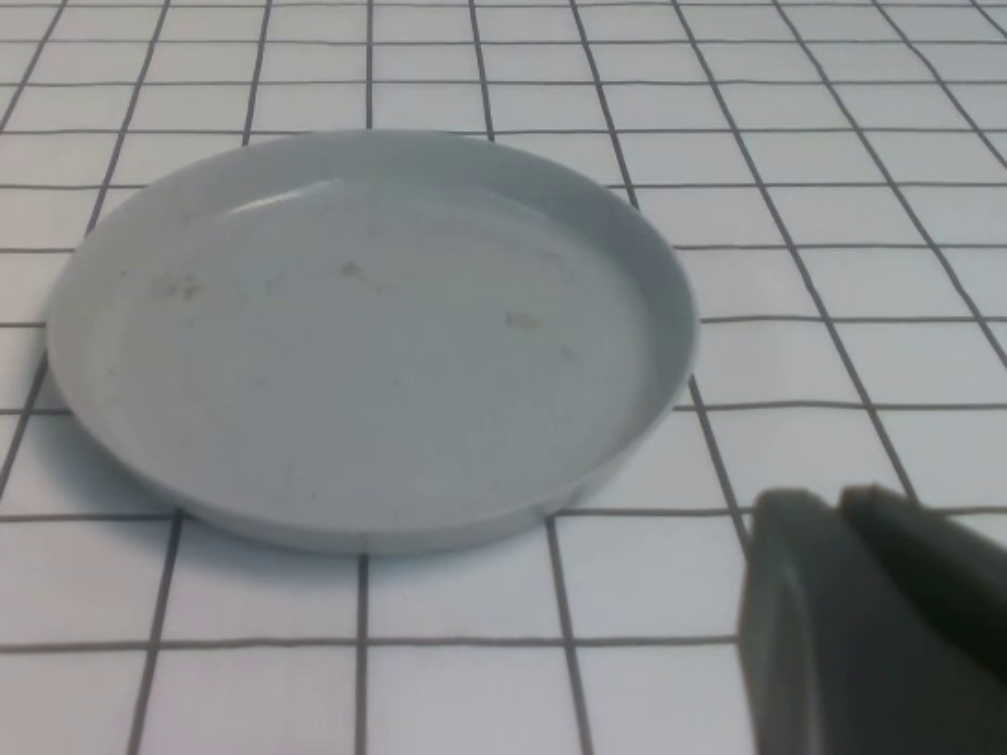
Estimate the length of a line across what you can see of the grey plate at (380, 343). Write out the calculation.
True size ~ 18.9 cm
Edge pixels: (49, 342), (695, 342)
Apparent size = 695 - 49 = 646 px
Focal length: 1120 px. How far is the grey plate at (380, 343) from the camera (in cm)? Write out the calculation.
Depth = focal length * true size / apparent size = 1120 * 18.9 / 646 = 32.8 cm
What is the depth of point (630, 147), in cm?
45.3
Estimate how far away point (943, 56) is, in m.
0.517
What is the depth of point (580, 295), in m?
0.372
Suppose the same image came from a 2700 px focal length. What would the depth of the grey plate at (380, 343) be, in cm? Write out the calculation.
Depth = focal length * true size / apparent size = 2700 * 18.9 / 646 = 79.0 cm
